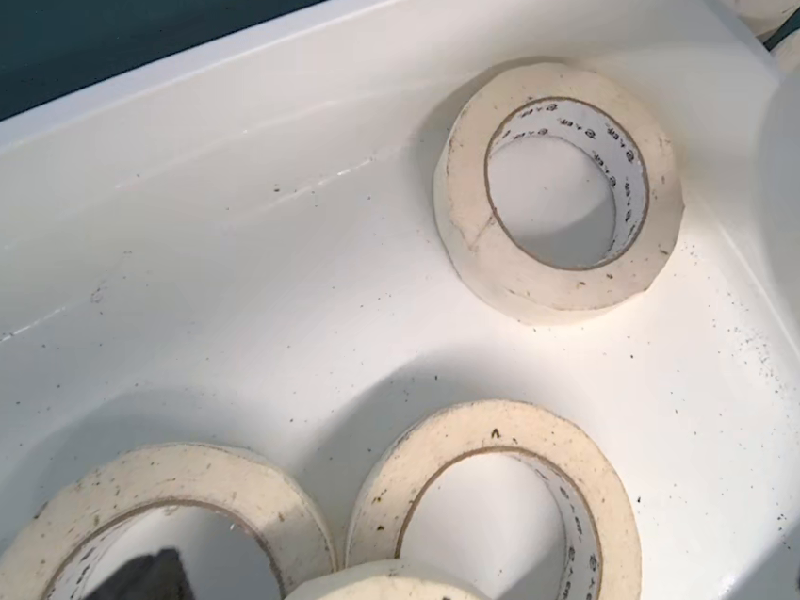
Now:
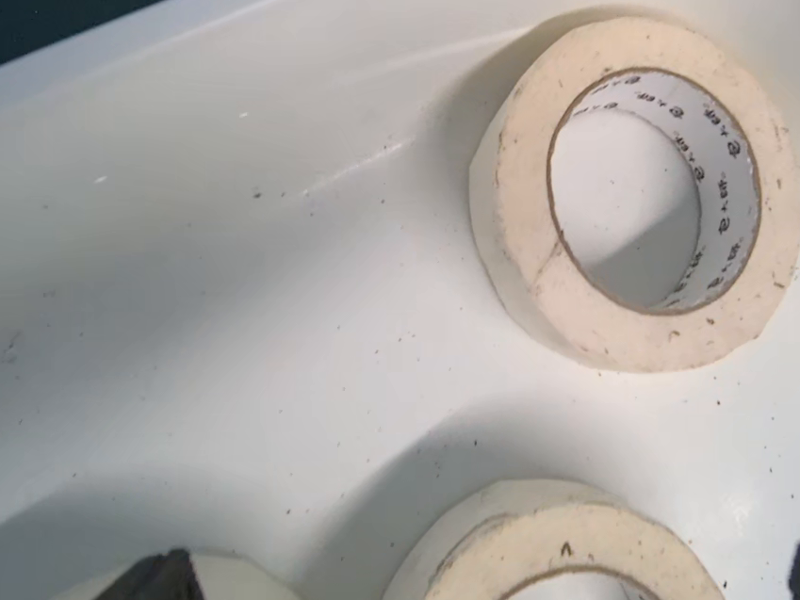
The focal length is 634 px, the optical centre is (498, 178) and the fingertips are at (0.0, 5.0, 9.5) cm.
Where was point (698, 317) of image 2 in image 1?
[600, 273]
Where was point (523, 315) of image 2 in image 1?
[467, 271]
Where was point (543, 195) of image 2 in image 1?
[481, 182]
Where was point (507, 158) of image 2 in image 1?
[455, 157]
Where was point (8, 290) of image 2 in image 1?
[101, 247]
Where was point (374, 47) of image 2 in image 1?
[362, 77]
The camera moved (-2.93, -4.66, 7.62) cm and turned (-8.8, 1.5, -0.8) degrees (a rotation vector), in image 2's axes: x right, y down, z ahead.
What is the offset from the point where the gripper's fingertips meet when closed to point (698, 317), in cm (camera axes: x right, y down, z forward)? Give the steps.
In image 1: (600, 273)
Lens distortion: small
Without the rotation = (600, 273) rotated by (8.8, -1.5, 0.8) degrees = (581, 176)
Parallax in y = 176 - 317 = -141 px
Pixels from centre = 176 - 178 = -2 px
Depth = (focal length × move down - pixels from centre × move ahead) / parallax = (634 × (-4.66) - (-2) × 7.62) / (-141) = (-2954.44 - (-15.24)) / (-141) = -2939.2 / (-141) = 20.8 cm
Right of the camera ≈ 6.6 cm
Down from the camera ≈ 4.3 cm
From the fingertips = (right, down, depth) - fingertips = (6.6, 4.3, 20.8) - (0.0, 5.0, 9.5) = (6.6, -0.7, 11.3) cm
Between the fingers? no
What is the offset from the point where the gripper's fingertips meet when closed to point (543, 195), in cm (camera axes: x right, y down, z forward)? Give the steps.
In image 1: (481, 182)
Lens distortion: small
Without the rotation = (481, 182) rotated by (8.8, -1.5, 0.8) degrees = (465, 84)
Parallax in y = 84 - 195 = -111 px
Pixels from centre = 84 - 178 = -94 px
Depth = (focal length × move down - pixels from centre × move ahead) / parallax = (634 × (-4.66) - (-94) × 7.62) / (-111) = (-2954.44 - (-716.28)) / (-111) = -2238.16 / (-111) = 20.2 cm
Right of the camera = (x - centre x) × depth / focal length = (543 - 498) × 20.2 / 634 = 1.4 cm
Down from the camera = (y - centre y) × depth / focal length = (195 - 178) × 20.2 / 634 = 0.5 cm
From the fingertips = (right, down, depth) - fingertips = (1.4, 0.5, 20.2) - (0.0, 5.0, 9.5) = (1.4, -4.5, 10.7) cm
Between the fingers? no
